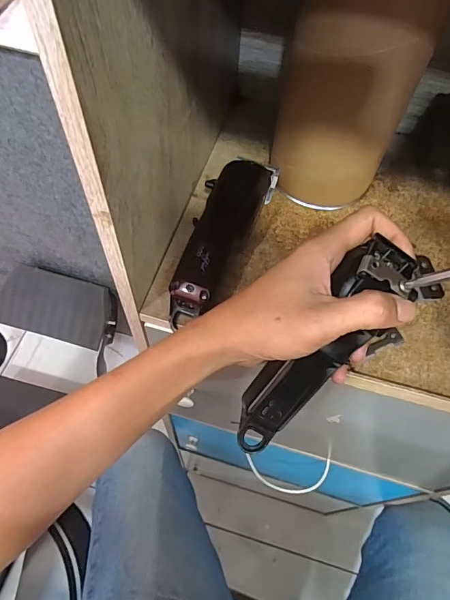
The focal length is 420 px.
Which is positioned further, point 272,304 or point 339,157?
point 339,157

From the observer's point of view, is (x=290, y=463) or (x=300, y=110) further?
(x=290, y=463)

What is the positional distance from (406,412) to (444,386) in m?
0.47

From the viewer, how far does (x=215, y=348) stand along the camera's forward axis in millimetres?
279

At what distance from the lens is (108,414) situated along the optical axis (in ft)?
0.90

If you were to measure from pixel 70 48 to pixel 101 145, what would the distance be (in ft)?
0.16

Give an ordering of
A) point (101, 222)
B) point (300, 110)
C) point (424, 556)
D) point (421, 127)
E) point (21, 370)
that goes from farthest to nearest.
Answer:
point (21, 370) > point (424, 556) > point (421, 127) > point (300, 110) > point (101, 222)

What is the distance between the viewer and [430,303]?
1.177 feet

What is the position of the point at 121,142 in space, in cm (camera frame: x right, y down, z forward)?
(-5.5, -8.4, 22.3)

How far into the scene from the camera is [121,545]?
536 mm

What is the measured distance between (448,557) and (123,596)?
0.45 metres

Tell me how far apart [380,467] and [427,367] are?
490 mm

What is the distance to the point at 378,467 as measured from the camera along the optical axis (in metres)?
0.74

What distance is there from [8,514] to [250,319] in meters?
0.20

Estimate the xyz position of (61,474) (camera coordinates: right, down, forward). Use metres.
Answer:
(-0.108, 0.115, 0.276)

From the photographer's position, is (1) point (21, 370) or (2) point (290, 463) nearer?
(2) point (290, 463)

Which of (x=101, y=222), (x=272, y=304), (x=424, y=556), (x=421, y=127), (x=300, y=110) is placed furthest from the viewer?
(x=424, y=556)

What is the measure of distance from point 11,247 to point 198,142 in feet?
2.59

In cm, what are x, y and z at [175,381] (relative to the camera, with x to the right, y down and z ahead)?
(-3.3, 5.5, 28.3)

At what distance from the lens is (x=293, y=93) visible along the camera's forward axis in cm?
33.6

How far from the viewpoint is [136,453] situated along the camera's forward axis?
64.7 centimetres

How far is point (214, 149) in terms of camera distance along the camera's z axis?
43.3 cm

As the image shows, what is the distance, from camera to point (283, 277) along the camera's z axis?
0.898ft
